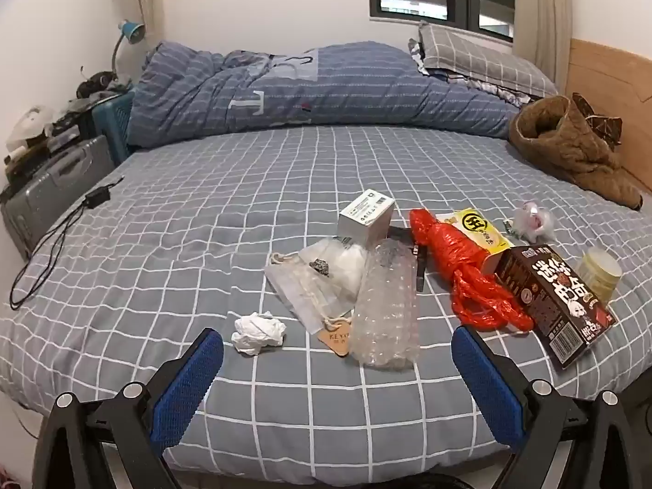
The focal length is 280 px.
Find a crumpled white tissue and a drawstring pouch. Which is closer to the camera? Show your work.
Crumpled white tissue: at (259, 333), depth ≈ 24.4 cm
Drawstring pouch: at (320, 281), depth ≈ 29.9 cm
Comparison: 24.4 < 29.9
Answer: crumpled white tissue
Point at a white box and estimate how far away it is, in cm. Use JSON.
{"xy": [366, 219], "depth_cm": 32.4}
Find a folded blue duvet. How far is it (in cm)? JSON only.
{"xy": [292, 89], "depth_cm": 82.1}
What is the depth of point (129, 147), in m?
0.830
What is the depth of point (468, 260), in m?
0.299
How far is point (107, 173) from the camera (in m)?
0.742
